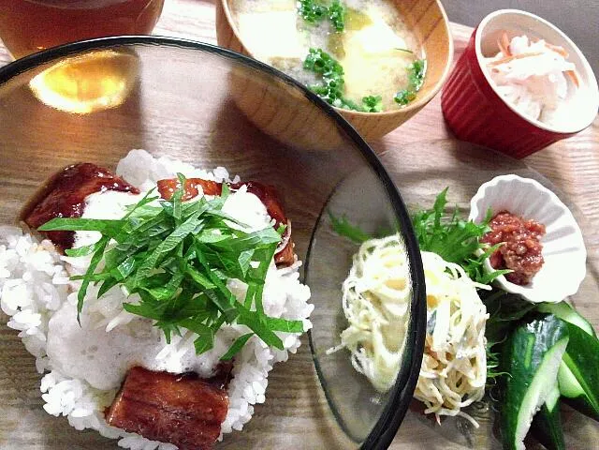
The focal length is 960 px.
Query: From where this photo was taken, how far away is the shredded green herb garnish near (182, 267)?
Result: 29.2 cm
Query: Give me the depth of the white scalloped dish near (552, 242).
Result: 41.4 cm
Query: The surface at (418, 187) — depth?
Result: 40.8 cm
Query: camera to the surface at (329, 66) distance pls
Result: 40.3 cm
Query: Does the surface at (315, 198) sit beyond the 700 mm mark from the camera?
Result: no
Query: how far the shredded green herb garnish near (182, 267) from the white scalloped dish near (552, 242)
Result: 19.0 cm
